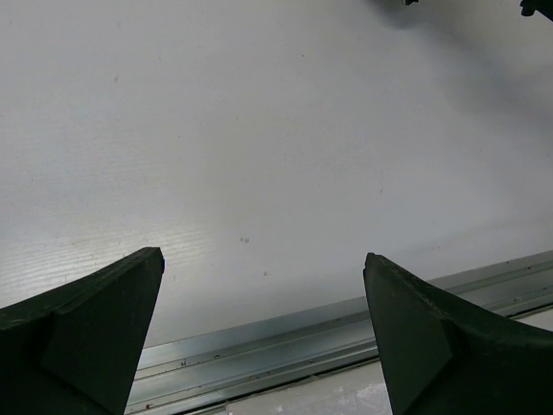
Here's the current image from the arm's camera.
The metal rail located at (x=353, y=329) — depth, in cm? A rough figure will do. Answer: 40 centimeters or so.
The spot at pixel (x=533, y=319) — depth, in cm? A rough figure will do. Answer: 43 centimeters or so.
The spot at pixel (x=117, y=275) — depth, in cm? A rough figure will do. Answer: 11 centimeters or so.
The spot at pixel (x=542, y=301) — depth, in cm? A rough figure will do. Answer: 45 centimeters or so.
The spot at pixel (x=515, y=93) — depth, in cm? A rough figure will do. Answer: 49 centimeters or so.
